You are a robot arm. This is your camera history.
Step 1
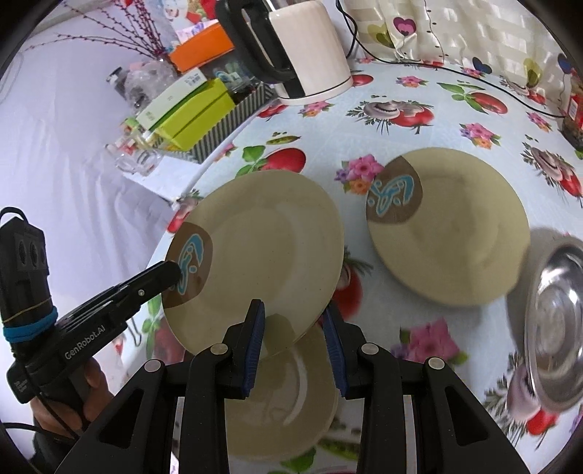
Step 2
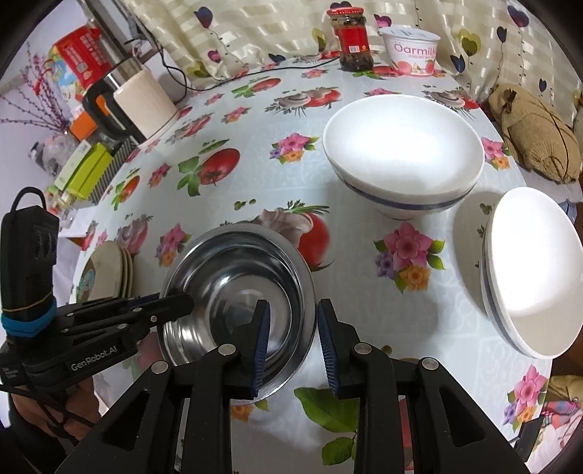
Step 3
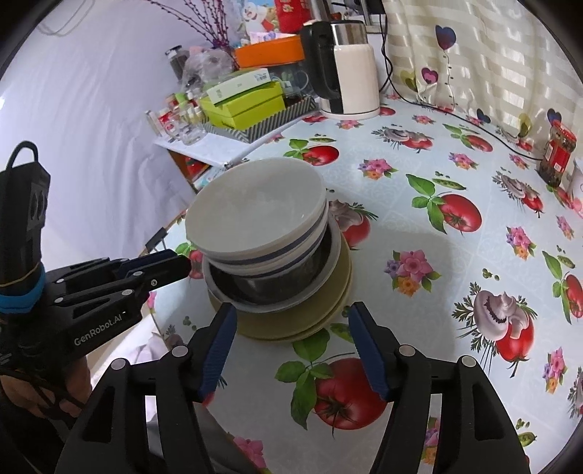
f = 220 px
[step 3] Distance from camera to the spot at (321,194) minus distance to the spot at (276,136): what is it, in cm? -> -29.4 centimetres
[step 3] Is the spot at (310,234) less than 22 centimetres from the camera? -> yes
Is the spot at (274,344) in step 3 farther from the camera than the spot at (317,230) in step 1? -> yes
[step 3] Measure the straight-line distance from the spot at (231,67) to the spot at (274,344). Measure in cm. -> 82.7 centimetres
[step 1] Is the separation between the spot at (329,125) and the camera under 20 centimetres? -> no
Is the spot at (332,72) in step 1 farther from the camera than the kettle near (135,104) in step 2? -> no
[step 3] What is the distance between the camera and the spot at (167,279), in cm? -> 14.5 centimetres
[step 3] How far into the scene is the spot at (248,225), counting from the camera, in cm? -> 14.6 centimetres
